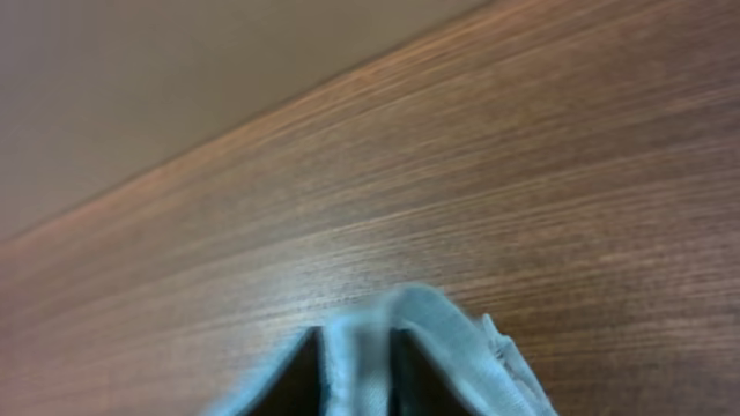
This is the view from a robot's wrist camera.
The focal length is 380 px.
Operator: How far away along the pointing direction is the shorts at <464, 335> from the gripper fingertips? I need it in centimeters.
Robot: 5.5
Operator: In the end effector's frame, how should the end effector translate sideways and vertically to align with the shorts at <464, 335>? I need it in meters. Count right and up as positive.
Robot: 0.043, -0.049
